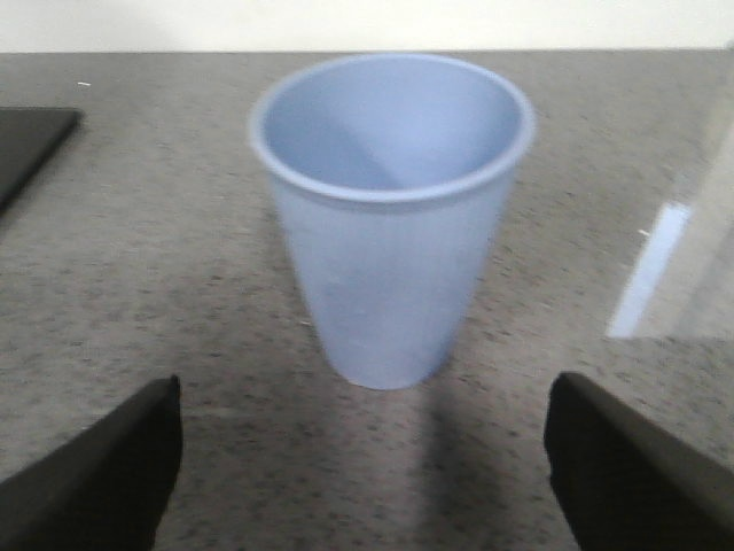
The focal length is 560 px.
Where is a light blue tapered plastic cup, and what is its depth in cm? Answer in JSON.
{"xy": [390, 217], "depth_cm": 14.3}
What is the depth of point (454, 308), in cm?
18.9
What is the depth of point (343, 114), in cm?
20.2
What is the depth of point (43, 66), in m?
0.447
